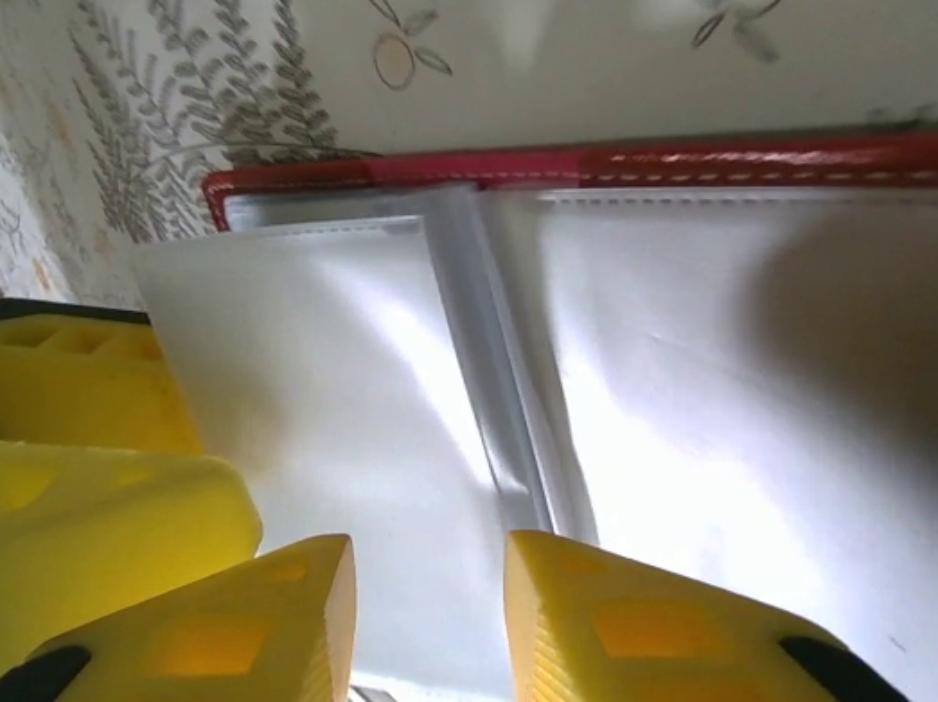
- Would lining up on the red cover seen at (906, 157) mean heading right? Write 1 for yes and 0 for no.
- 1
